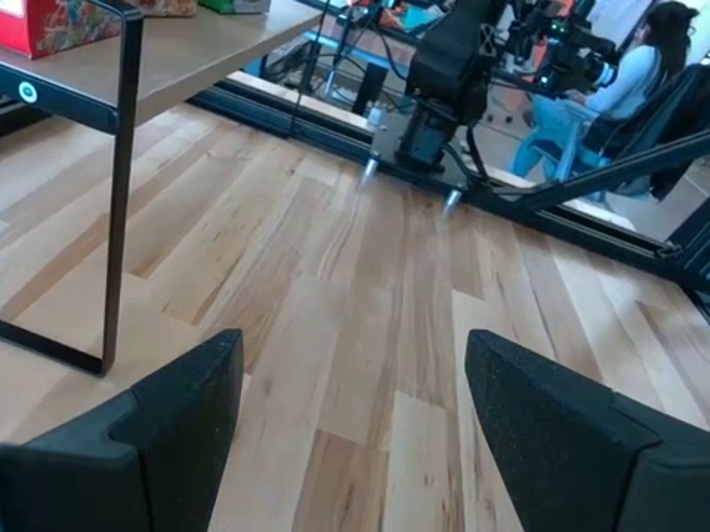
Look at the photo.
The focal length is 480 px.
1. From the jaws, how far left or right is the red box at pixel (37, 27)?
11.7 centimeters to the left
2. In the wrist cam, what up/down offset separates the end effector's pointing axis from the red box at pixel (37, 27)?
8.1 centimeters up
3. Please report the distance between the lens and the red box at pixel (37, 27).
17.9 centimeters
